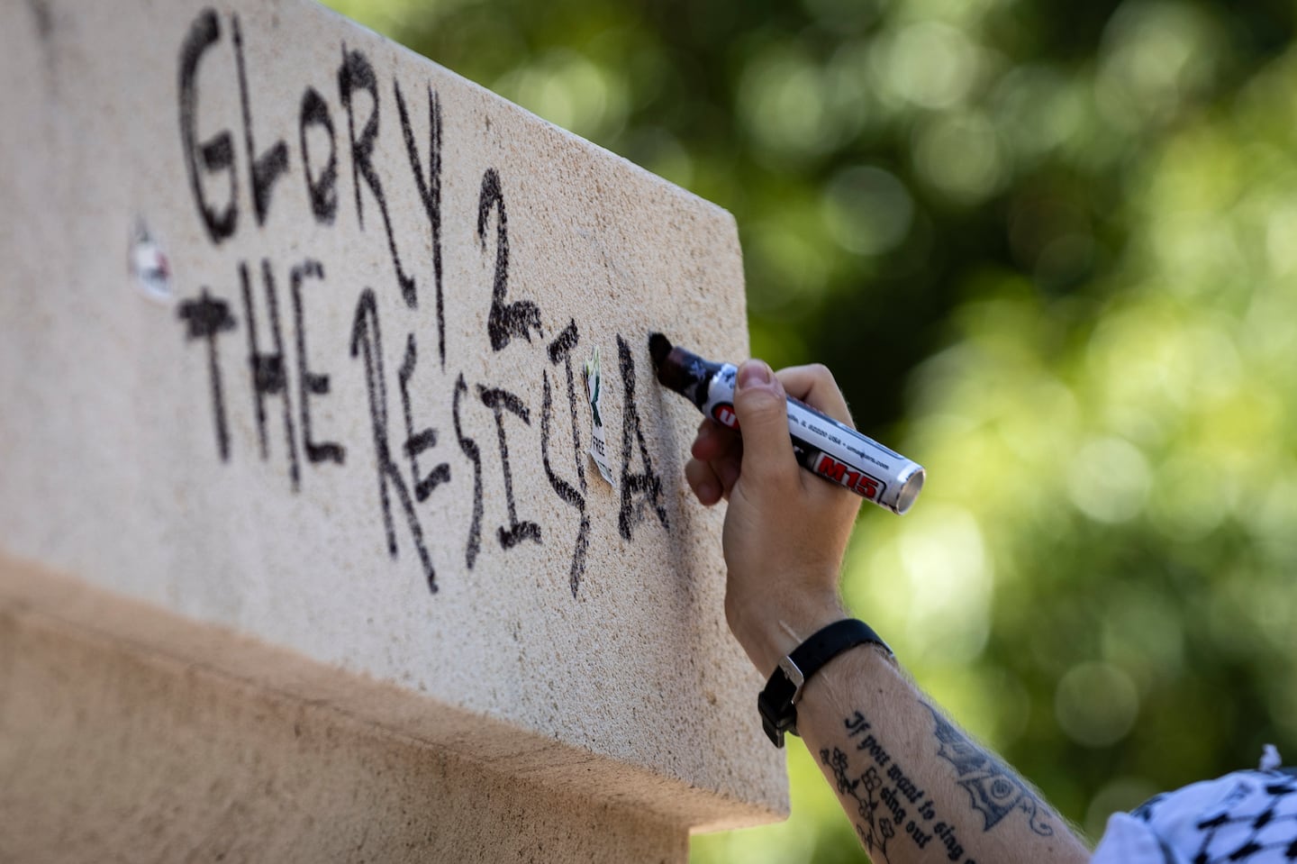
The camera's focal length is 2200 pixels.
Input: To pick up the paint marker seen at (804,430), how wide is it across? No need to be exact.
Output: 2 cm
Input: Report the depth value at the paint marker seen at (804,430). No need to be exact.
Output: 99 cm
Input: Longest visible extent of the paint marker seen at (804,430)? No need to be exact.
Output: 14 cm
